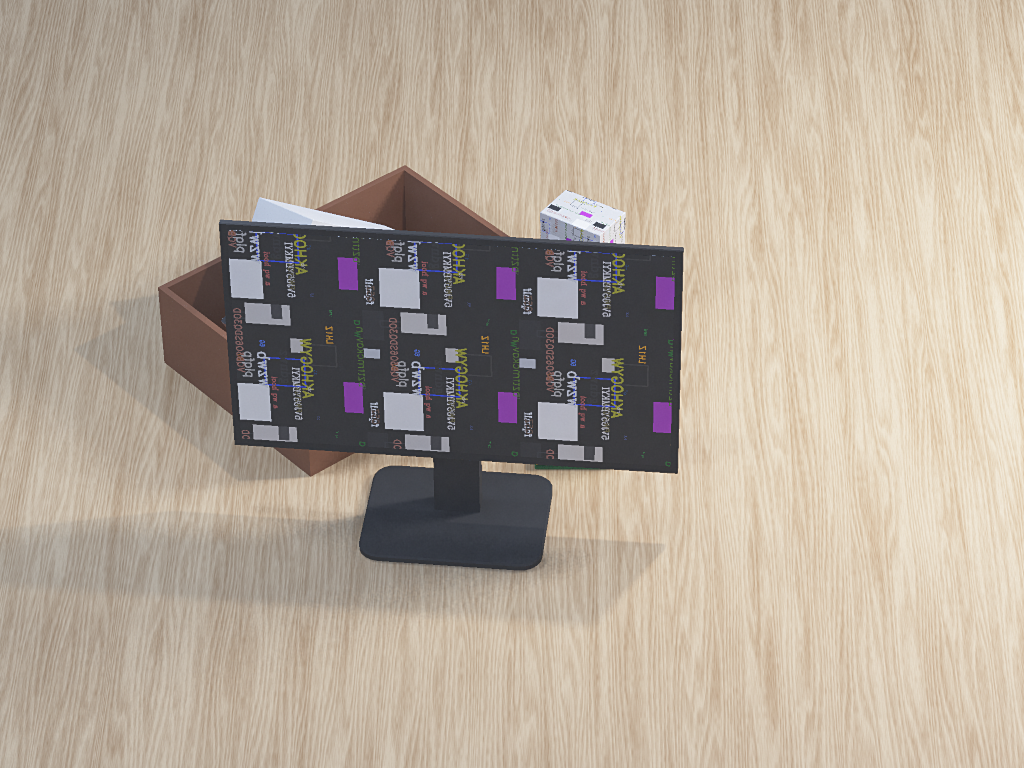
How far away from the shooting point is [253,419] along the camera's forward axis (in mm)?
4388

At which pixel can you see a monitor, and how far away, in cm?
[454,370], 430.7 cm

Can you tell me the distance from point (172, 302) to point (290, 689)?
616 mm

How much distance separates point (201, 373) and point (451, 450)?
1.359 ft

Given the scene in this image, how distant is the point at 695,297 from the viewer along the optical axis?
4798 millimetres

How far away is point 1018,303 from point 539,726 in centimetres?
99.8

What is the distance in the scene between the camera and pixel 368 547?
4404 millimetres

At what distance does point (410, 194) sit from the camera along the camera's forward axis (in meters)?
4.83

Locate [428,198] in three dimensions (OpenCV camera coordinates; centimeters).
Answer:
(-10.8, -24.1, 480.1)

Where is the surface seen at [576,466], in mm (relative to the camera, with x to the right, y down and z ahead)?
(76, 98, 4378)

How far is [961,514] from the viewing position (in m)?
4.46

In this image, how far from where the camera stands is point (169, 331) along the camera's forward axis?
4653 mm

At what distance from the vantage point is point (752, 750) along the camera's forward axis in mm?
4145

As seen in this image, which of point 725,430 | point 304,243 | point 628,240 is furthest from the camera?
point 628,240

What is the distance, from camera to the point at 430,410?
14.267 feet

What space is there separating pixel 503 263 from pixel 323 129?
3.150 ft

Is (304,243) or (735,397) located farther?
(735,397)

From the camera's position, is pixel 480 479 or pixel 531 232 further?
pixel 531 232
